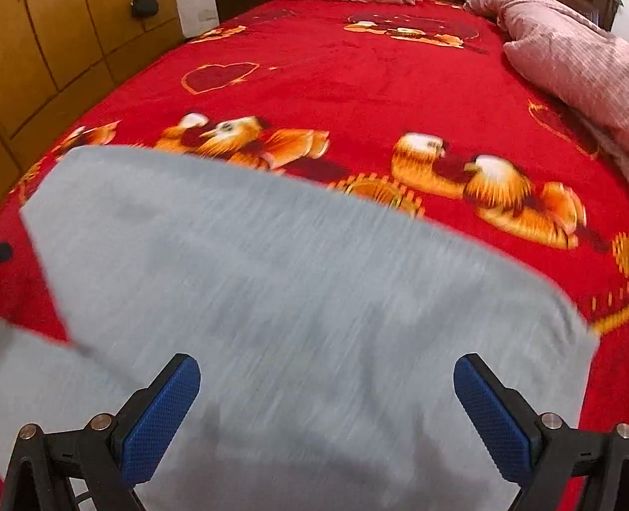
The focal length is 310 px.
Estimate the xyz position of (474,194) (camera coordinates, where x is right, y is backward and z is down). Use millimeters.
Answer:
(136, -234, -53)

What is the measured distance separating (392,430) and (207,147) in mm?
298

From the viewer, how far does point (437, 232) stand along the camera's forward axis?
0.200 meters

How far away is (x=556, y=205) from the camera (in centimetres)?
22.5

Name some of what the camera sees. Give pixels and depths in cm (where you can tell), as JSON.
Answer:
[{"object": "grey pants", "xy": [277, 282], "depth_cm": 18.6}, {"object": "pink quilt", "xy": [627, 98]}]

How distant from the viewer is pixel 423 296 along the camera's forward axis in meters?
0.173

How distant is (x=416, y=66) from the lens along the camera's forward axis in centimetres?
41.7

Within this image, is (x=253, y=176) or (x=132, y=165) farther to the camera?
(x=132, y=165)

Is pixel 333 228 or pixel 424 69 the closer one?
pixel 333 228

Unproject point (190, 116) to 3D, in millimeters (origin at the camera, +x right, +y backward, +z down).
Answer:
(-160, -342, -178)

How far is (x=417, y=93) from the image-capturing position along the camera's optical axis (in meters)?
0.349

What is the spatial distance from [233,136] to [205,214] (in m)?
0.119

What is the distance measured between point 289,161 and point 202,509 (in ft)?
0.887

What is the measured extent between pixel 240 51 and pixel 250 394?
0.642 metres

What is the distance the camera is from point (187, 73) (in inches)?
18.55

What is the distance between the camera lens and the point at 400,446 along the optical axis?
4.96 inches

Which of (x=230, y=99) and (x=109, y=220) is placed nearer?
(x=109, y=220)

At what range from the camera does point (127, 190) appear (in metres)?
0.258
